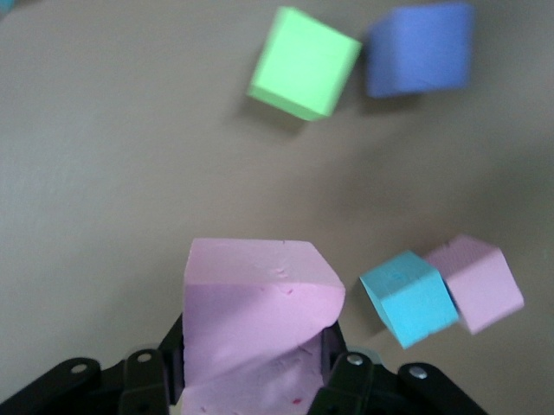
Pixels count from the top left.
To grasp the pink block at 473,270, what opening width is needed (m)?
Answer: 0.060 m.
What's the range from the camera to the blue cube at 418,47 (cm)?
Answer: 25.9 cm.
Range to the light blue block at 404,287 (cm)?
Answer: 31.0 cm.
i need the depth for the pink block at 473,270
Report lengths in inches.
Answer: 12.4 in.
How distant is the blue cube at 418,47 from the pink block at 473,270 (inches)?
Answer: 8.1 in.
